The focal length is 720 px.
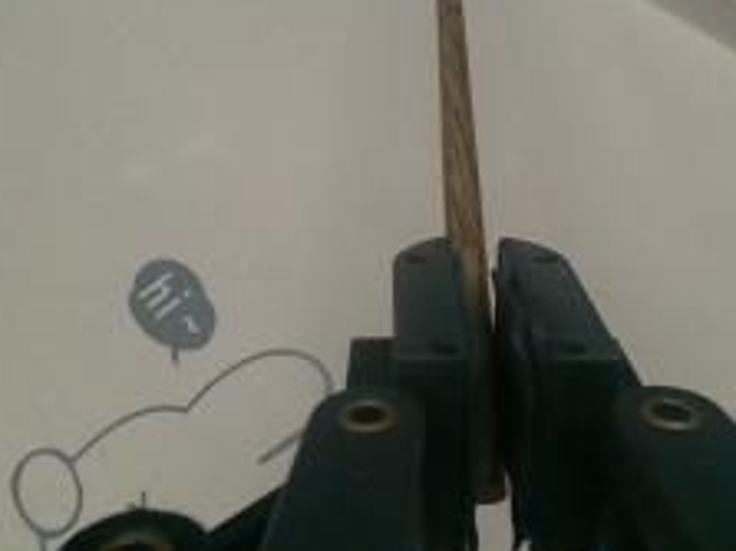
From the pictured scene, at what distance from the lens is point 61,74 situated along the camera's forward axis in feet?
0.82

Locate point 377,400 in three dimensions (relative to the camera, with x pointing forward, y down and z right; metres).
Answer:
(0.073, 0.013, 0.001)

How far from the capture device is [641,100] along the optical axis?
20.0cm

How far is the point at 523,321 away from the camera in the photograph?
0.08m

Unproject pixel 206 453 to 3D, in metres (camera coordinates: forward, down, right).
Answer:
(0.162, 0.039, -0.035)

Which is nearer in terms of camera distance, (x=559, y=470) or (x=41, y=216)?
(x=559, y=470)

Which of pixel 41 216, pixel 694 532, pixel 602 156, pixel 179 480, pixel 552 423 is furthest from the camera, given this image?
pixel 41 216

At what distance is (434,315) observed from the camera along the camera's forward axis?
0.272 ft

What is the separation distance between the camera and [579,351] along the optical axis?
7.6 centimetres

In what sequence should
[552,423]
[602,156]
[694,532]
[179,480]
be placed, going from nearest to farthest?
[694,532] < [552,423] < [179,480] < [602,156]

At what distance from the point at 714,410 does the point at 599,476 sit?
0.01 m

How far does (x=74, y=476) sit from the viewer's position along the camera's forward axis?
0.538ft

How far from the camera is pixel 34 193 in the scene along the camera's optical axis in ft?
0.71

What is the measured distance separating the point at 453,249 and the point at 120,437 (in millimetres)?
104

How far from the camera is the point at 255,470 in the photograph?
0.16 m

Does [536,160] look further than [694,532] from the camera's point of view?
Yes

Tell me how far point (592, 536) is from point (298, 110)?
0.559 ft

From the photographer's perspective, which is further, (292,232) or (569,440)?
(292,232)

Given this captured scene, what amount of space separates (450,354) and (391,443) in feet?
0.04

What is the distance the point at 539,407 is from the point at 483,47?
17.2 centimetres

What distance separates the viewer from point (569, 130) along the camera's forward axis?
198 mm

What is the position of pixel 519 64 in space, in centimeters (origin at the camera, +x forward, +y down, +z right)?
(21.6, -6.5, 4.7)

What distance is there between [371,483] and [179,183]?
0.17 metres
